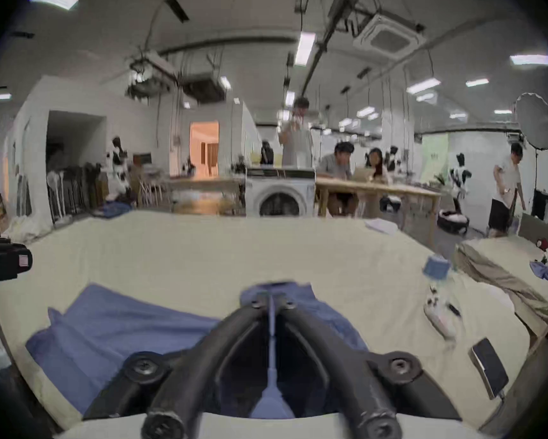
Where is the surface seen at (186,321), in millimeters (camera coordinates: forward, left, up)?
(303, 175, -207)

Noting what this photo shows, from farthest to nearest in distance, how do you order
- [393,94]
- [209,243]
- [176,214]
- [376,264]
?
[393,94] > [176,214] > [209,243] > [376,264]

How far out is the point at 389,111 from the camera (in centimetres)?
480.0

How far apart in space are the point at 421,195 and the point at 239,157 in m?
2.623

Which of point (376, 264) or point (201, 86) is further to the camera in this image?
point (201, 86)

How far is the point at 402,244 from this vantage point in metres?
0.706

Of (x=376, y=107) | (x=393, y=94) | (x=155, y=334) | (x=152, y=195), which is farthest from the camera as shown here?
(x=376, y=107)

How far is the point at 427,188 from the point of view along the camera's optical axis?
3275 millimetres

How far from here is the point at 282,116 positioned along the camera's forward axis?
7.466 m

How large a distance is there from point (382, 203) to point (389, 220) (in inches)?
24.97

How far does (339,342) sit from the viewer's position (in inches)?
2.75

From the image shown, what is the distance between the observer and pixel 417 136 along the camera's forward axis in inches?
190.63

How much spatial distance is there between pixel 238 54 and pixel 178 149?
4148mm

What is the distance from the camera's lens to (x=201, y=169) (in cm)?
610.2

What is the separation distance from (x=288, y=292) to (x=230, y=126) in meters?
6.442

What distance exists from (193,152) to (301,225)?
634.9 centimetres

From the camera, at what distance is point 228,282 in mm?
453

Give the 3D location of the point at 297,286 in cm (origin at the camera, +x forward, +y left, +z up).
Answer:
(41.8, -5.6, -16.1)

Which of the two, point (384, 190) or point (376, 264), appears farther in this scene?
point (384, 190)

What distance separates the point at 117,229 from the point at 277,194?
46.59 inches

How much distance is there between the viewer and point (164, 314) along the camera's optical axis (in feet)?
1.006

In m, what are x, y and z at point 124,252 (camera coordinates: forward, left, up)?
(0.513, 0.549, -0.127)

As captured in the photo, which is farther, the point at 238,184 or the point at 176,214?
the point at 238,184
